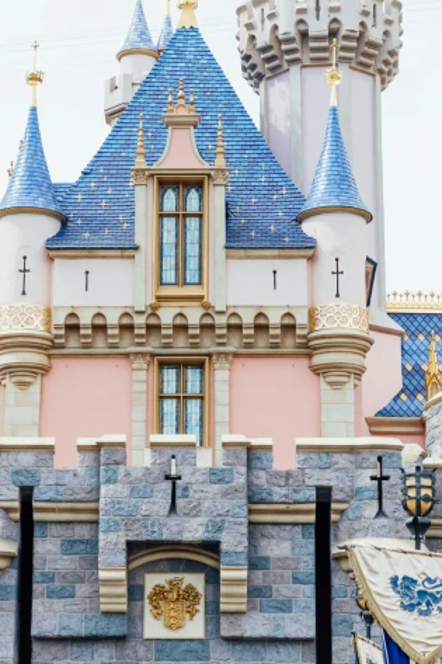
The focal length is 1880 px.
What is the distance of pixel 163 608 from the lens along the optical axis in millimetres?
21440

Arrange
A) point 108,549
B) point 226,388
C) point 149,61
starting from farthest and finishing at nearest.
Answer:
point 149,61 → point 226,388 → point 108,549

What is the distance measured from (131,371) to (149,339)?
602 millimetres

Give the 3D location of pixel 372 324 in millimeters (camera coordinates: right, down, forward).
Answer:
(2817, -131, 35066)

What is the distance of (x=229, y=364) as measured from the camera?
30.3 meters

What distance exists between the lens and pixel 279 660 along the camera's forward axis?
70.1ft

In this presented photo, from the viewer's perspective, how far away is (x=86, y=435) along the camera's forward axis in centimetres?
3007

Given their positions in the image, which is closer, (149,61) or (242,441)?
(242,441)

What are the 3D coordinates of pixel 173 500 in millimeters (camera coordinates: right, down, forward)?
(-540, 1903, 21332)

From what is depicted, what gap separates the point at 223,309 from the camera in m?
30.2

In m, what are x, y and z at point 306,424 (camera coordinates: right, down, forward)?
(1.37, 1.48, 30.17)

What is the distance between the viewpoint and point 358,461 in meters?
21.8

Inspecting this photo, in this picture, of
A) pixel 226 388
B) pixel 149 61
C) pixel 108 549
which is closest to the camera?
pixel 108 549

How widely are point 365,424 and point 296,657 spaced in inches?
428

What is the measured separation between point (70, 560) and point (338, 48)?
16418mm

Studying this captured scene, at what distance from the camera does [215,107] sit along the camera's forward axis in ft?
107

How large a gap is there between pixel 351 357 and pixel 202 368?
2.41m

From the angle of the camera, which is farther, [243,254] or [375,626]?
[243,254]

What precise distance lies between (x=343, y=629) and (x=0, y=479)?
14.0ft

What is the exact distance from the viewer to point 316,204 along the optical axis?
1219 inches

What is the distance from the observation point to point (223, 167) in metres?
30.6

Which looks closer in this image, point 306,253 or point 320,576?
point 320,576

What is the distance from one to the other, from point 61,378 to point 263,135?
7.38 meters
